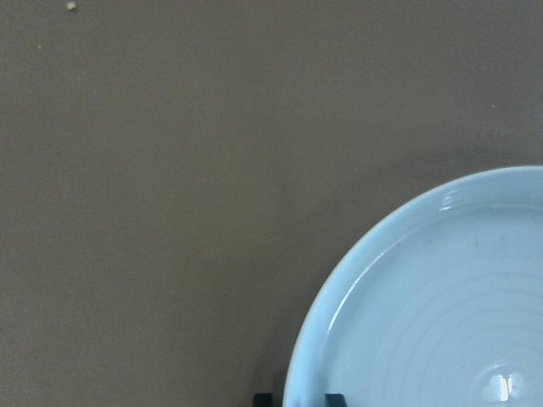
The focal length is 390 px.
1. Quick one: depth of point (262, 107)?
Approx. 164 millimetres.
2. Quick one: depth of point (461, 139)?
Approx. 167 millimetres.
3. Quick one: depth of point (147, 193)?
Approx. 161 millimetres.
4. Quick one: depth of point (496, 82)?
Approx. 168 millimetres.
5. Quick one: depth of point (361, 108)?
Approx. 166 millimetres.
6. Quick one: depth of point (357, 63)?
Approx. 166 millimetres.
